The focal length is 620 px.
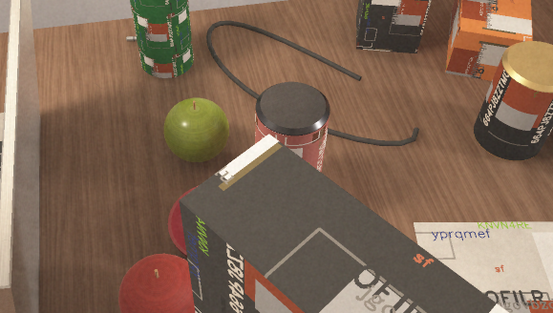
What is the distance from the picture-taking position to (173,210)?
574 millimetres

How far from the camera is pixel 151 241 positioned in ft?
1.933

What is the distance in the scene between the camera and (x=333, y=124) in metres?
0.697

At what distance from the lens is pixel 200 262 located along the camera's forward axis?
0.286m

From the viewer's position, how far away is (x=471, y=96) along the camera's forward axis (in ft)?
2.407

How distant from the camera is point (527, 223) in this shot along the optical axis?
618 millimetres

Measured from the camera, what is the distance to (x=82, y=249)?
58.1 cm

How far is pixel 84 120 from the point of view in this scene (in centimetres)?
68.8
